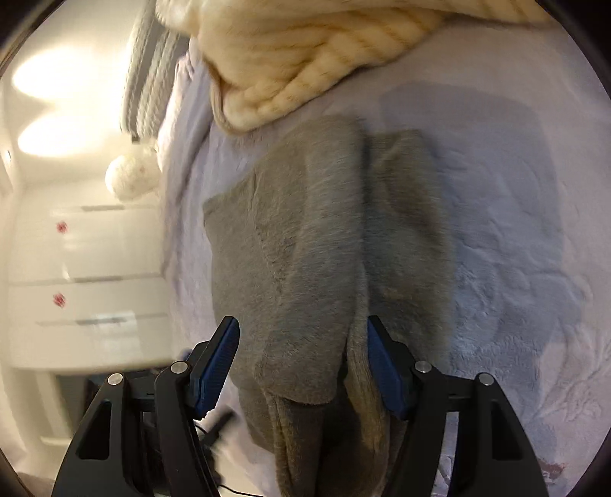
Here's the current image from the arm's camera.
Estimate how far point (392, 406) lies from point (219, 368) in the physical scene. (Unit: millimeters) Roughly 66 mm.
Please identify which of point (291, 176) and point (219, 368) is nearest the camera. Going with point (219, 368).
is point (398, 275) nearer to camera compared to point (454, 245)
Reply YES or NO. NO
How far into the scene is point (380, 185), counting from the camera? (Unit: millimeters) Maybe 105 mm.
Report the depth value at point (392, 406). (Unit: millimeters) Depth: 64 mm.
